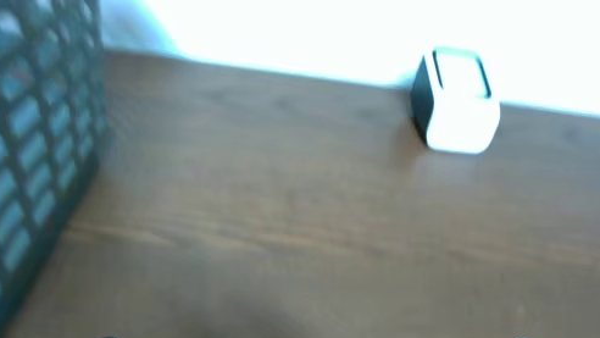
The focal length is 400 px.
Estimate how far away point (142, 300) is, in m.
0.287
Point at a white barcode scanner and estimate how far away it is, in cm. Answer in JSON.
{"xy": [456, 107], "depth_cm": 47.1}
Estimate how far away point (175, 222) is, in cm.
34.6
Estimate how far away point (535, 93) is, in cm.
65.2
